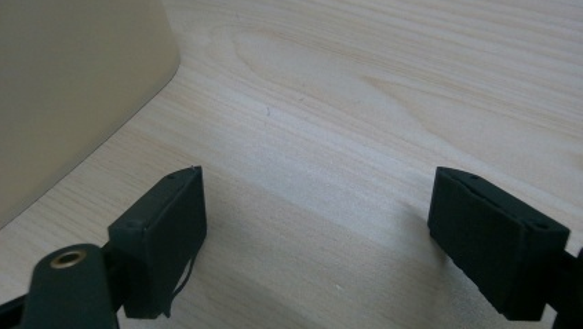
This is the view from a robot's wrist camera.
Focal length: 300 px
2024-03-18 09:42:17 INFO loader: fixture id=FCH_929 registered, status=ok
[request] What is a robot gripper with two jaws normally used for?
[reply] It is used for grasping, holding and moving objects.
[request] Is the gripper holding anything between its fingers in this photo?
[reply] No, the space between its fingers is empty.
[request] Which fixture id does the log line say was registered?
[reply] FCH_929
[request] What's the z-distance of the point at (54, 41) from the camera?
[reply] 125 millimeters
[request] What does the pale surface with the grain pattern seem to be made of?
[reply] Wood or wood-look laminate
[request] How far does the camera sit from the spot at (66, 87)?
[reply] 138 millimeters
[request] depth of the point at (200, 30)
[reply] 218 millimeters
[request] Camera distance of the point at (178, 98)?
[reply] 185 millimeters
